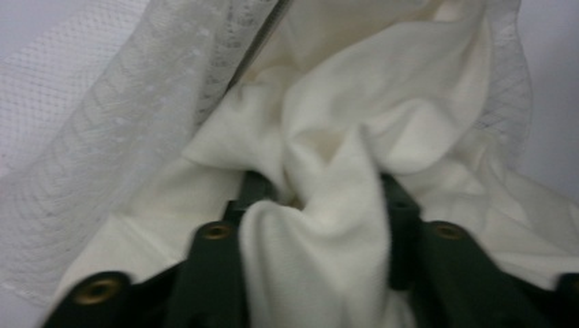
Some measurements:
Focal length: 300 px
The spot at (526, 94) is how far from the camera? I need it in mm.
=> 177 millimeters
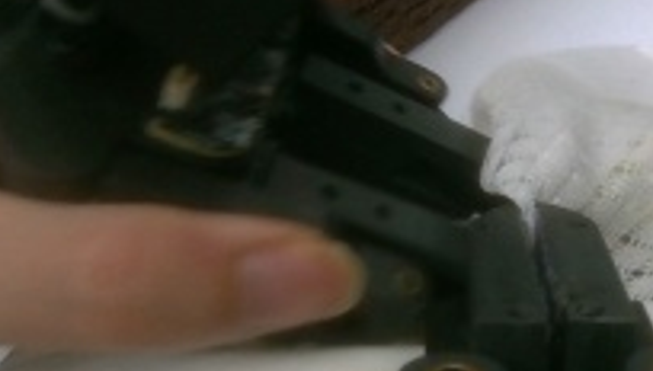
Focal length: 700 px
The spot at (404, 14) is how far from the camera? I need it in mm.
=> 348 millimeters
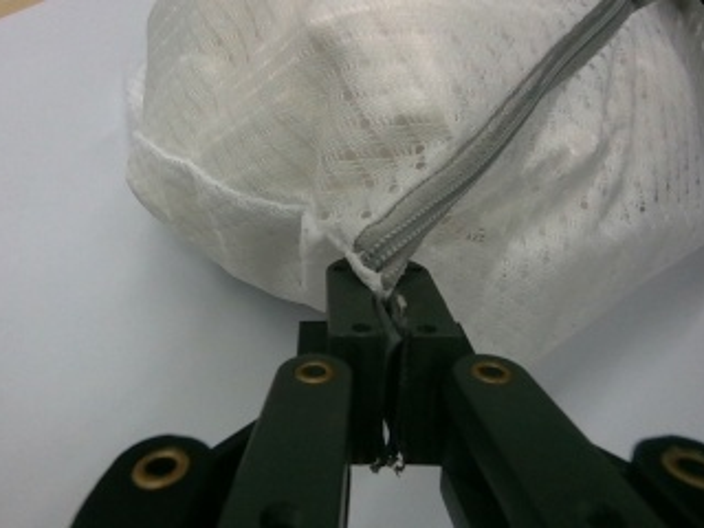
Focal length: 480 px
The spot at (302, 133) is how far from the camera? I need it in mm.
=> 129 millimeters
